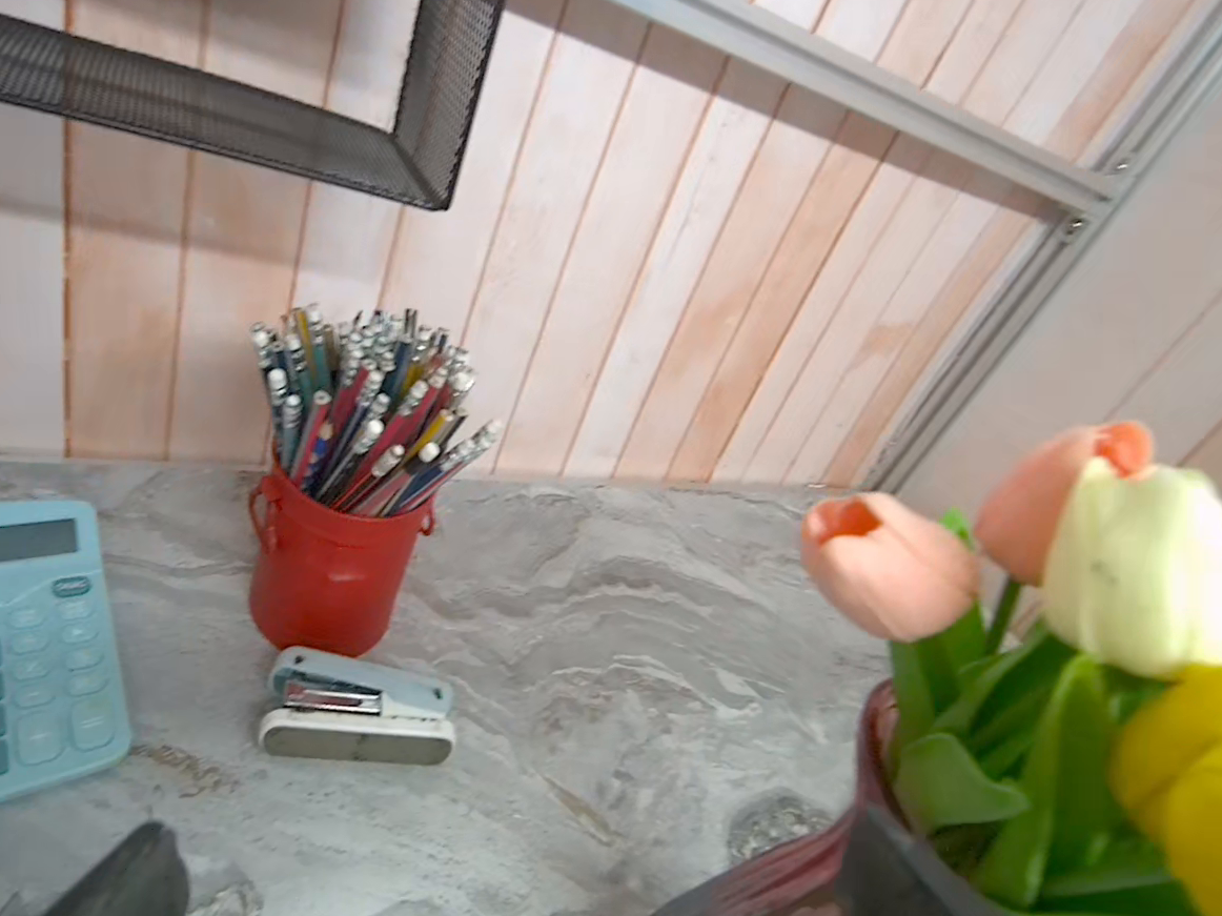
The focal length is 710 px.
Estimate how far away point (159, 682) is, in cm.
38.4
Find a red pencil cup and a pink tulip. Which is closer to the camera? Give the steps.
Red pencil cup: at (331, 558), depth ≈ 38.1 cm
Pink tulip: at (892, 568), depth ≈ 17.7 cm
Depths: 17.7 < 38.1
Closer: pink tulip
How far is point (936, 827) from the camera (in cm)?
19.5
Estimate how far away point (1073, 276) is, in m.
0.732
